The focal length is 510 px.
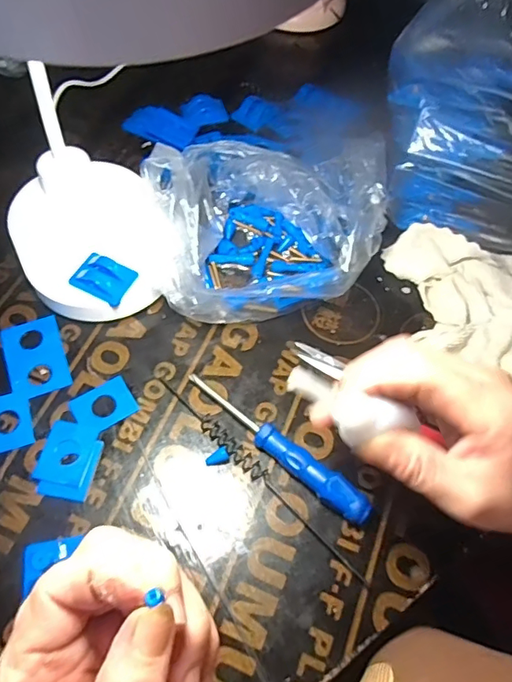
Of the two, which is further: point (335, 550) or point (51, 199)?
point (51, 199)

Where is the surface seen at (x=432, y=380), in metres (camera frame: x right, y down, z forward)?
(0.079, 0.018, 0.228)

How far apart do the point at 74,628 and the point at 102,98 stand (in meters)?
0.52

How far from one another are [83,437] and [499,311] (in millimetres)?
323

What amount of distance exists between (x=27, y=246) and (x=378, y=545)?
1.112 ft

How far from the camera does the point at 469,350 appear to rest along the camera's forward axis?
386 millimetres

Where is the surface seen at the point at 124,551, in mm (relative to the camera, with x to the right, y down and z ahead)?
(-49, 77, 188)

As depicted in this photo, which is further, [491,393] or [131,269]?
[131,269]

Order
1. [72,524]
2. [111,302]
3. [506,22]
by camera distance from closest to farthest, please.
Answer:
1. [506,22]
2. [72,524]
3. [111,302]

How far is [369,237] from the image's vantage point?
0.39 metres

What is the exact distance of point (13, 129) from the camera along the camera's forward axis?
492 mm

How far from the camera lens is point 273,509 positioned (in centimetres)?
33.4

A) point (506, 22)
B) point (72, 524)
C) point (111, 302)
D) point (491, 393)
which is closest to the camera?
point (491, 393)

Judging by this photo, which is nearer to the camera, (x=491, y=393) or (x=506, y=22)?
(x=491, y=393)

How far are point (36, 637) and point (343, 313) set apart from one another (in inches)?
12.04

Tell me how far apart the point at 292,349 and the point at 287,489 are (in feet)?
0.35

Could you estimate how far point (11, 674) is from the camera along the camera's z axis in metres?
0.17

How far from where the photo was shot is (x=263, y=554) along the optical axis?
1.051 feet

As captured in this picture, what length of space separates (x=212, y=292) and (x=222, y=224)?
0.299ft

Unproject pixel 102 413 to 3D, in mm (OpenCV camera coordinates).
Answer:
(-109, 52, 361)

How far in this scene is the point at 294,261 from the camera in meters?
0.44

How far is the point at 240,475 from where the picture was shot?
1.120 ft

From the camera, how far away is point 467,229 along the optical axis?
1.422 feet
